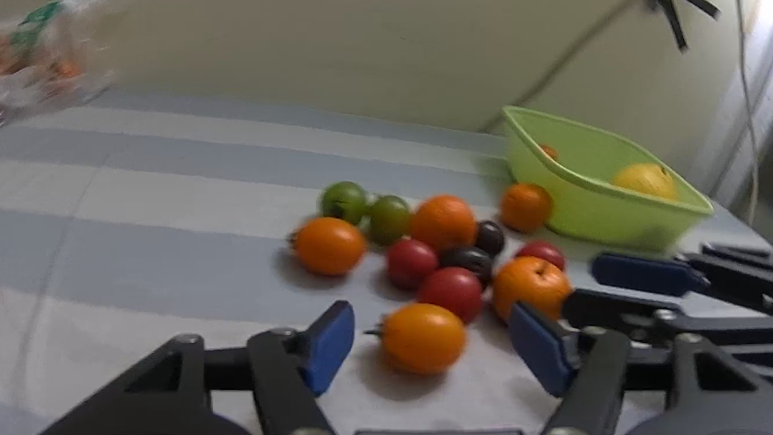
Operator: To drag the small orange seen at (523, 209) away from the centre of the photo, which way should it be pulled, right or left?
A) right
B) left
Robot: A
Operator: Pulling the lime green bowl seen at (591, 209) to centre it in the picture: is the trailing edge its right or left side?
A) left
B) right
Robot: B
